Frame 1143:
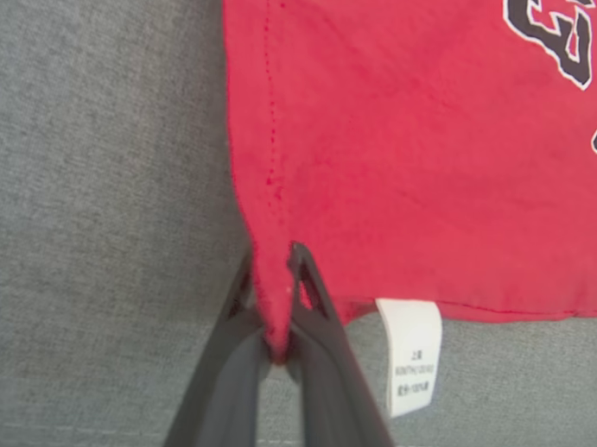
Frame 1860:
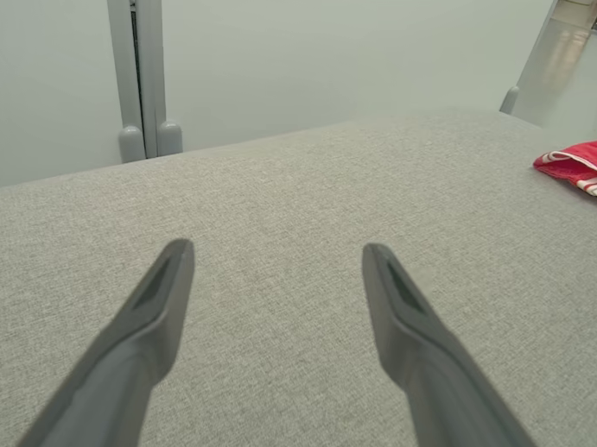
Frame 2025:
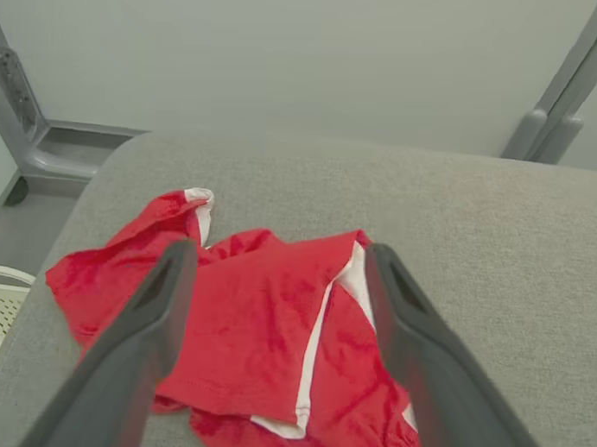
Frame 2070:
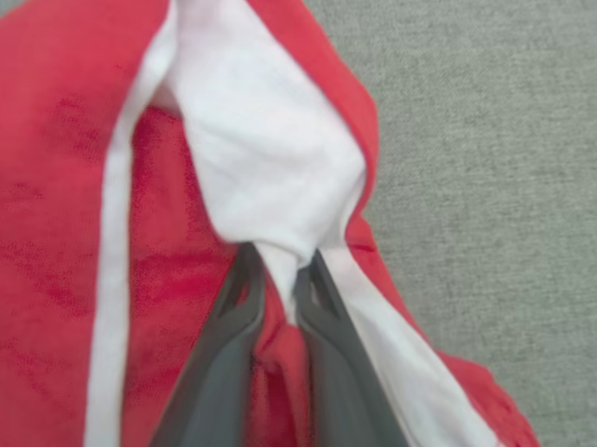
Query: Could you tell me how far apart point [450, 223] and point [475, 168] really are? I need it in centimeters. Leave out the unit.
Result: 2
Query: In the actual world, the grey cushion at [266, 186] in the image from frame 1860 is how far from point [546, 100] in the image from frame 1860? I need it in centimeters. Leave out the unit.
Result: 194
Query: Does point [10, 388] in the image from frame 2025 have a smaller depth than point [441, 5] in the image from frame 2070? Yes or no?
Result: No.
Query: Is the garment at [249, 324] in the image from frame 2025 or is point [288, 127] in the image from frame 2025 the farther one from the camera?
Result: point [288, 127] in the image from frame 2025
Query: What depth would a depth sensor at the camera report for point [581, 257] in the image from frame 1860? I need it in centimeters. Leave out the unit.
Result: 34
